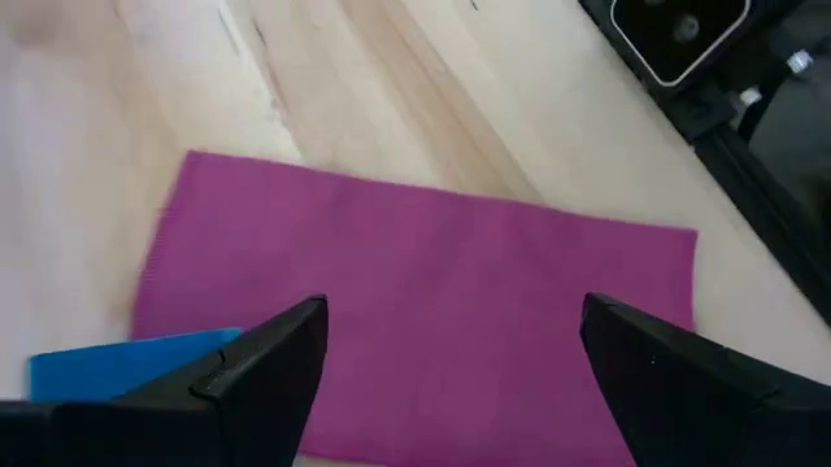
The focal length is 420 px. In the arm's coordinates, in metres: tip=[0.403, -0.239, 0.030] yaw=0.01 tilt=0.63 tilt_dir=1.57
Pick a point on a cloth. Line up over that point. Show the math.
Cloth: pixel (455, 274)
Where the gripper would land: (448, 322)
Gap right in the image ~ 0.002 m
Gap up in the image ~ 0.017 m
Image right, in the arm's axes = (cos(yaw), sin(yaw)) = (cos(0.01), sin(0.01)) = (1.000, 0.010)
Image up, in the arm's axes = (-sin(yaw), cos(yaw)) = (-0.010, 1.000)
Move = gap right * image right + gap up * image up = 0.002 * (1.000, 0.010) + 0.017 * (-0.010, 1.000) = (0.002, 0.017) m
New position = tip + move = (0.403, -0.239) + (0.002, 0.017) = (0.405, -0.222) m
Length of the move = sqrt(0.002**2 + 0.017**2) = 0.017 m
Already lined up (within 0.02 m)? 0.017 < 0.02, so yes
